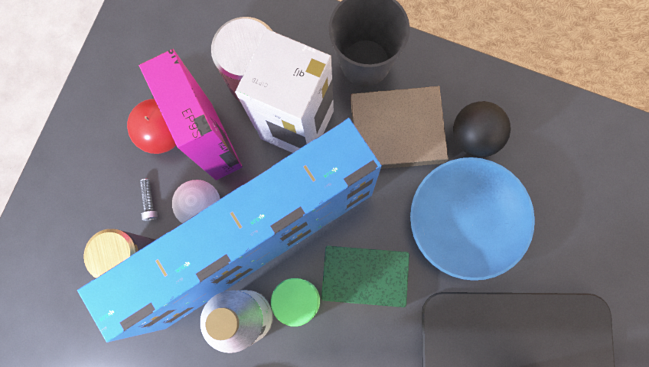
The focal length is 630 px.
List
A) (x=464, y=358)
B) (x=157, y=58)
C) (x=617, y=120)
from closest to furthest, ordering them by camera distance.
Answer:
(x=157, y=58) < (x=464, y=358) < (x=617, y=120)

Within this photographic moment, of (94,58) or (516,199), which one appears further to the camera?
(94,58)

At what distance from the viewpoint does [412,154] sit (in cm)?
75.3

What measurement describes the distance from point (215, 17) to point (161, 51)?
3.25 inches

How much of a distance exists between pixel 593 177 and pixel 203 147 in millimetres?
472

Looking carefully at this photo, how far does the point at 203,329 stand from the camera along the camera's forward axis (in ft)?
2.06

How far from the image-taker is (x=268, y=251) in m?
0.66

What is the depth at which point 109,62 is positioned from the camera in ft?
2.66

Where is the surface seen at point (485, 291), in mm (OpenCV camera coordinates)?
(192, 129, 750)

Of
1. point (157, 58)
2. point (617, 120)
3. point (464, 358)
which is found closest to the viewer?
point (157, 58)

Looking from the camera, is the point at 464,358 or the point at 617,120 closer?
the point at 464,358

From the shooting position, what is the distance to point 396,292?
0.73 m

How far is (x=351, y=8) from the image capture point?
2.374 feet

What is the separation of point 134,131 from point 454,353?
454 mm

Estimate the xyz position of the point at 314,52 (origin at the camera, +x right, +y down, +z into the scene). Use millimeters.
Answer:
(-9, -126, 602)

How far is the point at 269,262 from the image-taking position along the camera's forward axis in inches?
30.02

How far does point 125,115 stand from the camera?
2.619 ft

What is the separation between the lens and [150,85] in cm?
60.8

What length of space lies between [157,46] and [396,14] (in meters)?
0.31

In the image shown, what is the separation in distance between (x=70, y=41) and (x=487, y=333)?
1.34 meters

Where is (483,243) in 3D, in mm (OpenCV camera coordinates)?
(191, 72, 755)

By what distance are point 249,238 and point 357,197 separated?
17.0 cm
